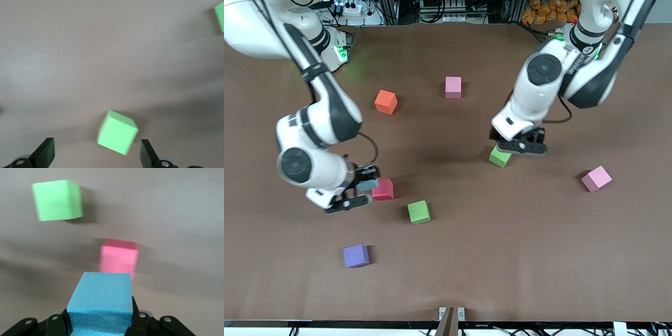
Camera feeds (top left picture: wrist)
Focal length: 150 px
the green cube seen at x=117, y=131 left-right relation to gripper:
right
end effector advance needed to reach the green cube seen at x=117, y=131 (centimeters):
11.9
